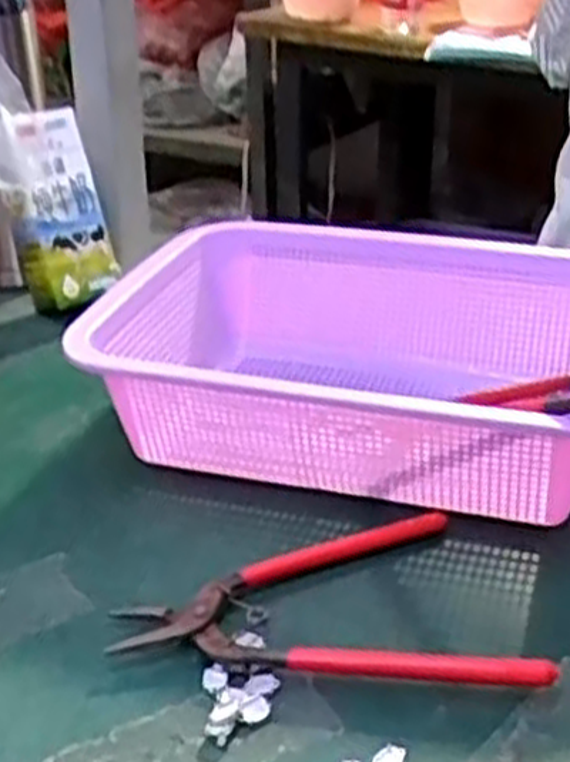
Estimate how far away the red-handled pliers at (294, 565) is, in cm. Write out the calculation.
Edge pixels: (110, 645), (559, 676)
True span across the view ≈ 18.5 cm
Span in the image = √((559 − 110)² + (676 − 645)²) = 450 px
Focal length ≈ 1050 px
Distance from the camera = focal length × true span ÷ span in the image = 1050 × 18.5 ÷ 450 = 43.2 cm
